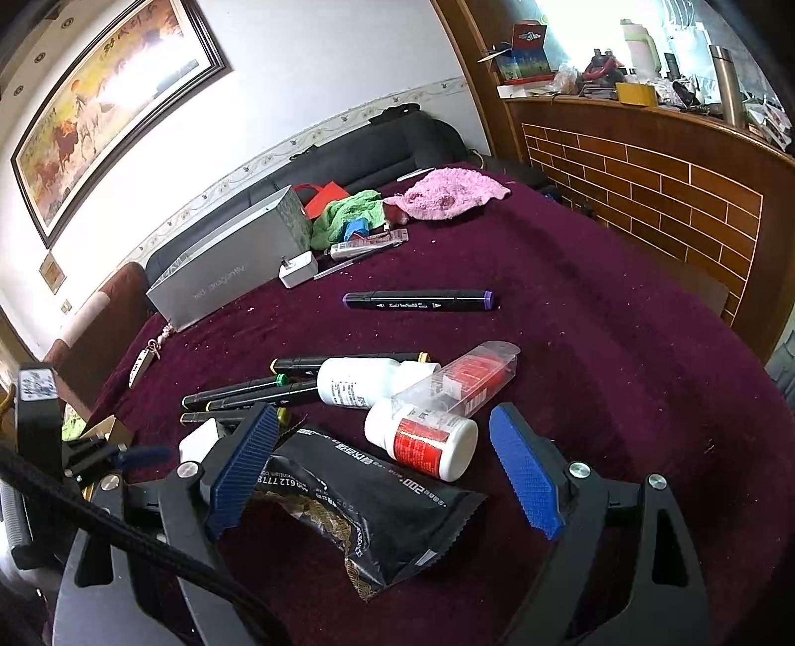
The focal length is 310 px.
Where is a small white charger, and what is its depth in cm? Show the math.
Position in the image: (298, 268)
Opposite edges: (279, 279), (316, 261)
Span in pixels = sqrt((316 - 279)^2 + (279 - 261)^2) = 41 px
Physical span ≈ 5.4 cm
Distance from the camera = focal length * physical span / span in pixels = 310 * 5.4 / 41 = 40.8 cm
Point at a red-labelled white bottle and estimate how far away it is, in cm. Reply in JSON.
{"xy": [423, 440], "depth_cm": 13.6}
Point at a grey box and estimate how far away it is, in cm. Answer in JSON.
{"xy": [229, 271], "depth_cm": 41.3}
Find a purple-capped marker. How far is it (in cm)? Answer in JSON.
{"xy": [420, 300], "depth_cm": 25.3}
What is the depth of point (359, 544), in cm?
10.9
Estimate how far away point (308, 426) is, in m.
0.20
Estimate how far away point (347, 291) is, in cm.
33.0
